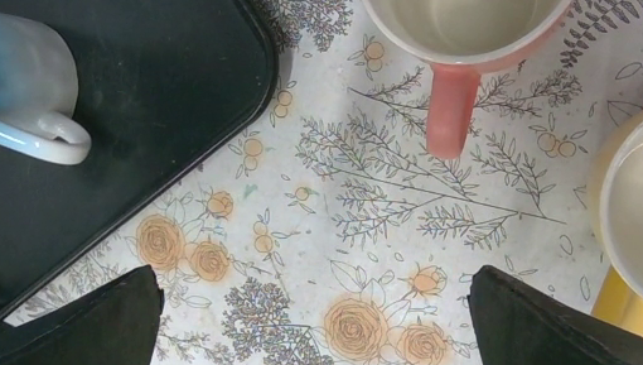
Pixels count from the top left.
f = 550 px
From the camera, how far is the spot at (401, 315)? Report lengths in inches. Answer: 12.5 inches.
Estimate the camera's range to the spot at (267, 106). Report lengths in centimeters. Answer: 32.1 centimeters.
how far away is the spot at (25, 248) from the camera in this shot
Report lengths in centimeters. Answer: 41.7 centimeters.
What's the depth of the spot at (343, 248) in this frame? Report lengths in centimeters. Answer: 32.8 centimeters.
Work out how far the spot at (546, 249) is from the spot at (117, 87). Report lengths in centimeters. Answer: 29.0 centimeters.
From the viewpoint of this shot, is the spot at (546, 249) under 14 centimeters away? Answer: Nope.
